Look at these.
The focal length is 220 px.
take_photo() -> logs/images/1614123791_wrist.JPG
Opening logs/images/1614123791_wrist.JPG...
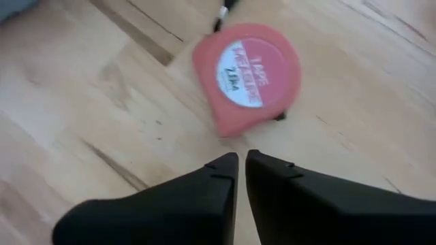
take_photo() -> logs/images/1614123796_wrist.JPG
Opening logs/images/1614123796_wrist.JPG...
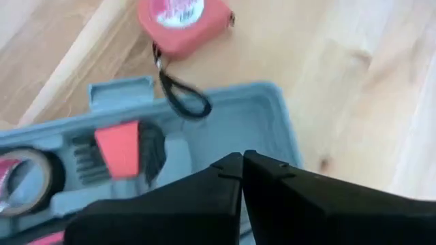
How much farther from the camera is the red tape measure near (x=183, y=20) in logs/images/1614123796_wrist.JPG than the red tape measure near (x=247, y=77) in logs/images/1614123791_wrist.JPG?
3.8 centimeters

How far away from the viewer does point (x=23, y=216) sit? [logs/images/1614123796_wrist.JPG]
13.6 centimeters

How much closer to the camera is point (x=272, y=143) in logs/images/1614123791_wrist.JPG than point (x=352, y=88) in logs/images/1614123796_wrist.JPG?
3.0 centimeters

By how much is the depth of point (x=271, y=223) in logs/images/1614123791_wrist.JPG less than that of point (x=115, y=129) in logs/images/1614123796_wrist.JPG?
6.8 centimeters

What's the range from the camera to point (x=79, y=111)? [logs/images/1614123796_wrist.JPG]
16.6 centimeters

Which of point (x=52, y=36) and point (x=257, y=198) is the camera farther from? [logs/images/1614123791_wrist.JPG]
point (x=52, y=36)

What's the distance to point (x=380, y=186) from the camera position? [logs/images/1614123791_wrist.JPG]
14.2 centimeters

